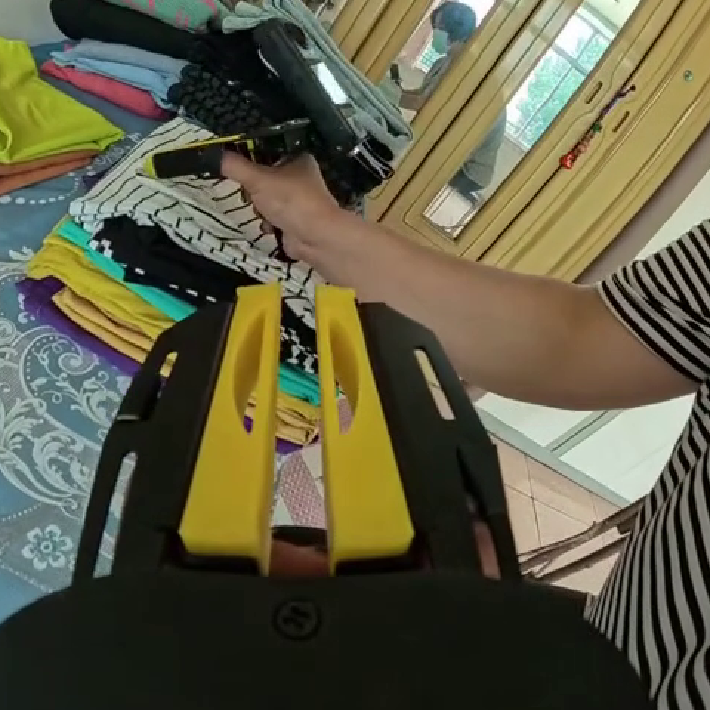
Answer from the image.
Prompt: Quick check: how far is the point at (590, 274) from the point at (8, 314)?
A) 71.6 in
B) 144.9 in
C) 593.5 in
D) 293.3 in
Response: A

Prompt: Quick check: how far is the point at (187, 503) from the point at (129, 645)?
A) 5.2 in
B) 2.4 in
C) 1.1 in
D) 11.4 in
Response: C

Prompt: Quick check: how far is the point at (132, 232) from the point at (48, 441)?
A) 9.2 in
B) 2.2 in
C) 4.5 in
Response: A

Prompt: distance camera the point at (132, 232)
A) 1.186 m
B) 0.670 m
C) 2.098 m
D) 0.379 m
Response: D

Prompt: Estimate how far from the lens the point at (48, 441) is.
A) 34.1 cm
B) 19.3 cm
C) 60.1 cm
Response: A

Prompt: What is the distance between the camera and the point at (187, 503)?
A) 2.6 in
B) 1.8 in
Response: A

